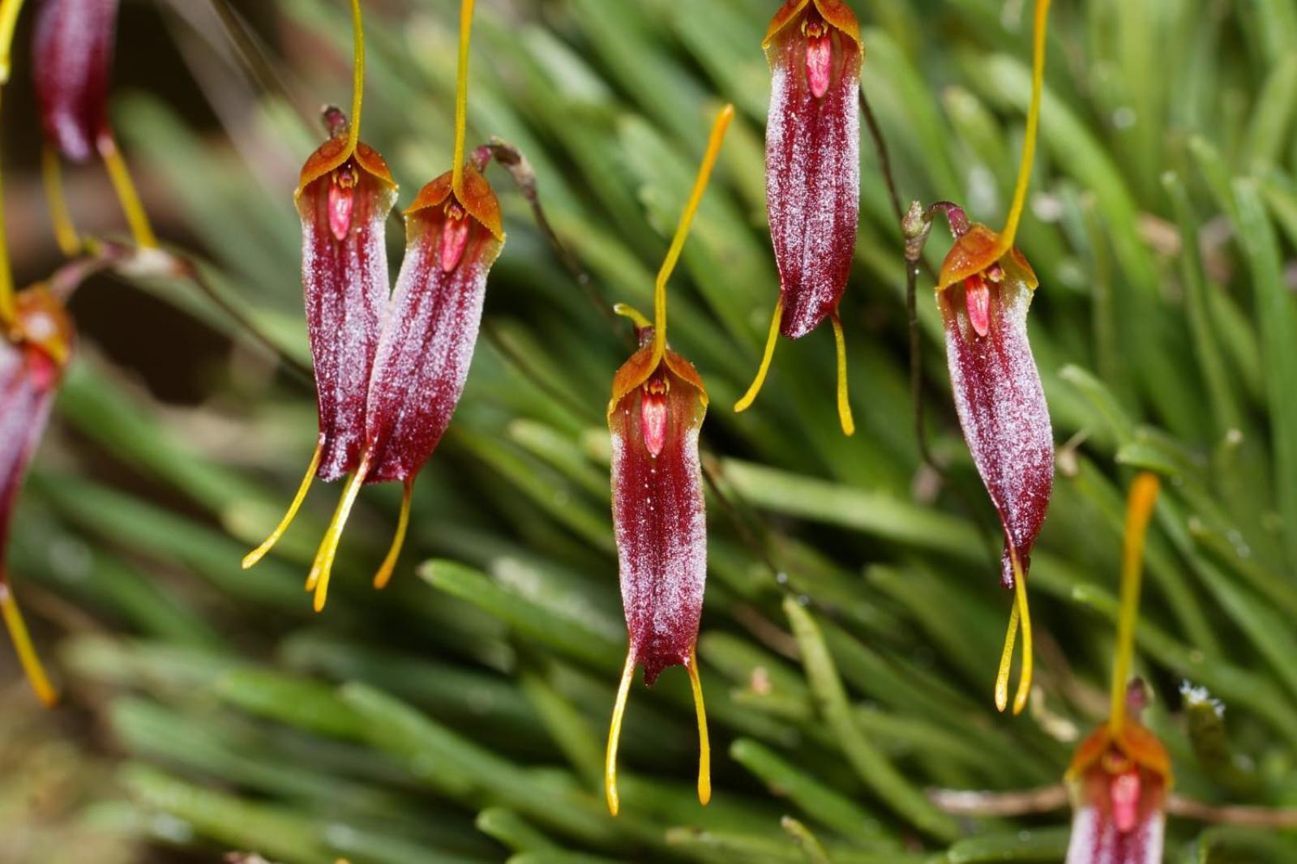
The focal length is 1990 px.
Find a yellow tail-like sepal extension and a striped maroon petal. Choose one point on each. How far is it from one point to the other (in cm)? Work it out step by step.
Yellow tail-like sepal extension: at (616, 737), depth ≈ 8.8 cm
Striped maroon petal: at (344, 288), depth ≈ 9.6 cm
Offset across the image ≈ 2.4 cm
Depth offset = 9.6 − 8.8 = 0.8 cm
Distance = √(offset across the image² + depth offset²) = √(2.4² + 0.8²) = 2.5 cm
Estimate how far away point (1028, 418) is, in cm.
9.2
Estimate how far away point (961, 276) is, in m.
0.091
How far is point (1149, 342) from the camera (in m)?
0.126
